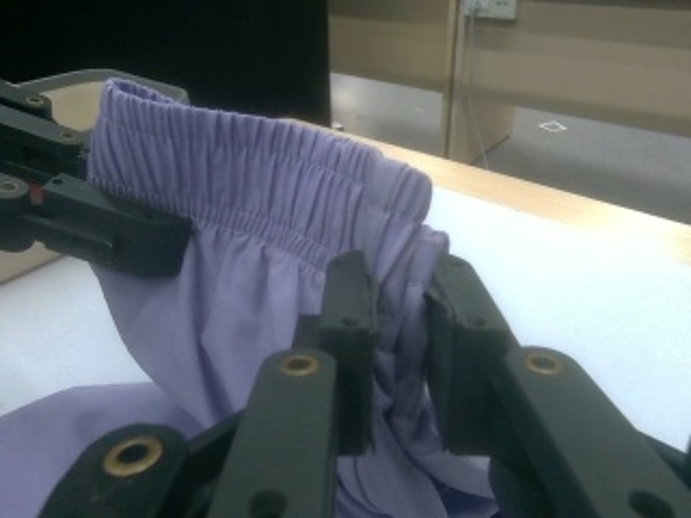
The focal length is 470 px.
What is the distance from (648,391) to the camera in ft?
0.791

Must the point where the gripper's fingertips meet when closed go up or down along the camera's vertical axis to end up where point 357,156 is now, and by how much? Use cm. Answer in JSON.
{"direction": "up", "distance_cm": 3.0}

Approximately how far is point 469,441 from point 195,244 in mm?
91

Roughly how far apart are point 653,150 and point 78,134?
96.30 inches

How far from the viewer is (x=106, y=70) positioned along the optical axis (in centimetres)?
49.9

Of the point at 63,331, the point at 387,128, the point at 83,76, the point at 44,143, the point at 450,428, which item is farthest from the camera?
the point at 387,128

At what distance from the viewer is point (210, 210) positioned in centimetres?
13.2

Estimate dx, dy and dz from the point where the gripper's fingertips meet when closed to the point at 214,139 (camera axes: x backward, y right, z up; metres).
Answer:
(-0.010, -0.045, 0.038)

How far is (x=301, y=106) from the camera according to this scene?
4.611ft

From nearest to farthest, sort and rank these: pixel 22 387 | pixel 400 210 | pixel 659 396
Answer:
pixel 400 210 < pixel 659 396 < pixel 22 387

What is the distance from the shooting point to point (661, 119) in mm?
1373

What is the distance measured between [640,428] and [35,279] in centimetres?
39.8

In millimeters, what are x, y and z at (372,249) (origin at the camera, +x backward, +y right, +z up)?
(-102, 6, 2)

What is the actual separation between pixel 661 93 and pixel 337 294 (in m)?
1.628

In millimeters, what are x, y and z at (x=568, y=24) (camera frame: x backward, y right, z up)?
(-1384, 669, 702)

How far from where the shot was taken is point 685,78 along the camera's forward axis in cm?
128.5

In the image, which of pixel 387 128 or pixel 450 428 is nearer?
pixel 450 428

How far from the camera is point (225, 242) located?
5.25 inches

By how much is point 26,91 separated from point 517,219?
0.336 metres

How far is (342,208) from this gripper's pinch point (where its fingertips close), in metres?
0.022

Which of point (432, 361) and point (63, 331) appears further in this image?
point (63, 331)

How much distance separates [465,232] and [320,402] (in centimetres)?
32.9

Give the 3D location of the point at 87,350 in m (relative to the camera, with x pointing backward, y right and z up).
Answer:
(-0.286, -0.156, -0.056)

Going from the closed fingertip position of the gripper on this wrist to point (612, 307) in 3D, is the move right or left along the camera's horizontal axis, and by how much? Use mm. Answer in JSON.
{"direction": "right", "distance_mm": 159}

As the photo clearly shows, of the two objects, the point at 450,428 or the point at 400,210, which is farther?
the point at 400,210

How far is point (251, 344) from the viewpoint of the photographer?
0.410 ft

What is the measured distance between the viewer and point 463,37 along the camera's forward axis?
1608mm
